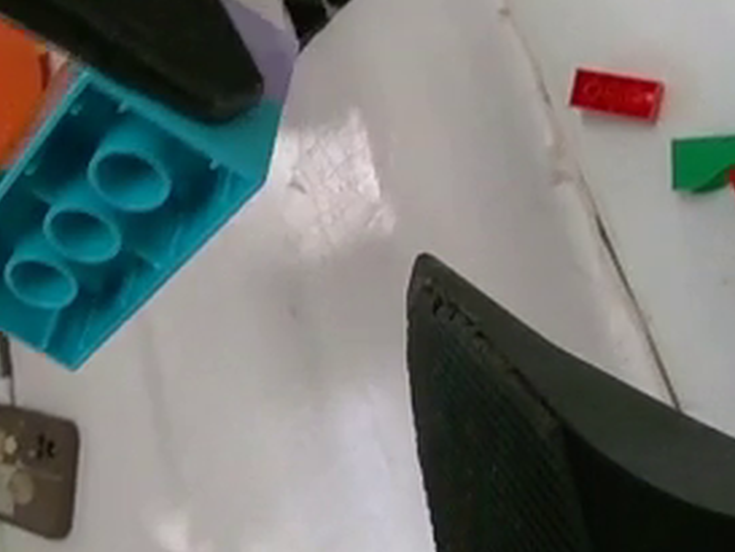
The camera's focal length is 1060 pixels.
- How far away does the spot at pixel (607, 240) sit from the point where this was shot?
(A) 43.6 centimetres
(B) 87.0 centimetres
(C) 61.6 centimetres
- A
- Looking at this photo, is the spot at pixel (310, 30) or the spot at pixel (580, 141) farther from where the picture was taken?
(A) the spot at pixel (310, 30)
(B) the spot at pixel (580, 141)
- A
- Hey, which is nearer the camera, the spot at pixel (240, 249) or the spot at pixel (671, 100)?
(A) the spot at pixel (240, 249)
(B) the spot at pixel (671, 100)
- B
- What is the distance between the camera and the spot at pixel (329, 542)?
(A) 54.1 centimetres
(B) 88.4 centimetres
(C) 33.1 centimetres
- A
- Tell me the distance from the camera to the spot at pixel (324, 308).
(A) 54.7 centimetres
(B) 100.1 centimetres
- A
